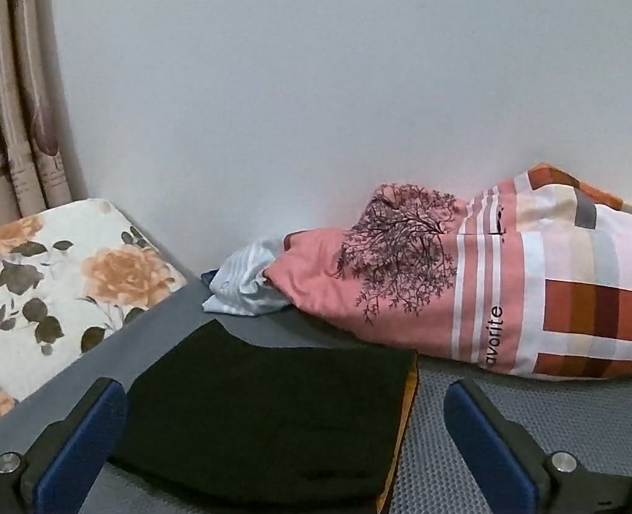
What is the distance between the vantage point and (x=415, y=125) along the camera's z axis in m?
0.479

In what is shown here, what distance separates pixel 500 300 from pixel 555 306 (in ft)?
0.193

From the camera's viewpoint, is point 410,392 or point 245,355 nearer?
point 410,392

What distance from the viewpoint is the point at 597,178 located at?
38.6cm

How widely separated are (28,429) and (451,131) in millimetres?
668

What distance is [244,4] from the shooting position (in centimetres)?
49.6

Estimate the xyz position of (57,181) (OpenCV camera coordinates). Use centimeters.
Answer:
(-68.8, -20.9, 83.1)

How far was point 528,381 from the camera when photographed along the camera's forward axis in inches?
13.48

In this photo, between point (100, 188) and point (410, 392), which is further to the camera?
point (100, 188)

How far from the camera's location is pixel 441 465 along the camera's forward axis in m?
0.277

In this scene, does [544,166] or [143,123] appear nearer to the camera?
[544,166]

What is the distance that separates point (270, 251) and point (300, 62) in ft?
0.946

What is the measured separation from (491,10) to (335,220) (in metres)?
0.396

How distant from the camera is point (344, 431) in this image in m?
0.287

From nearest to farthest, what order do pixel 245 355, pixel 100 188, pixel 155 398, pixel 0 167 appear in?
pixel 155 398, pixel 245 355, pixel 0 167, pixel 100 188

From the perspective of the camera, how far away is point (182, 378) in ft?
1.223

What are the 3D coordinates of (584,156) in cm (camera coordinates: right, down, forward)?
(34.7, -12.9, 38.5)

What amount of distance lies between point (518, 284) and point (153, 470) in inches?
14.59

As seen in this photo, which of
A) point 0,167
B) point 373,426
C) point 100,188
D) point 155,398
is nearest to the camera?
point 373,426

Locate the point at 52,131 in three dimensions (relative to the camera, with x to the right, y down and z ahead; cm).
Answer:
(-69.3, -34.2, 79.3)

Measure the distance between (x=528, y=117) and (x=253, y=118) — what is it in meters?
0.417

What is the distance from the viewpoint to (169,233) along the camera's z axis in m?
0.808

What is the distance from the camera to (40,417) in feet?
1.176
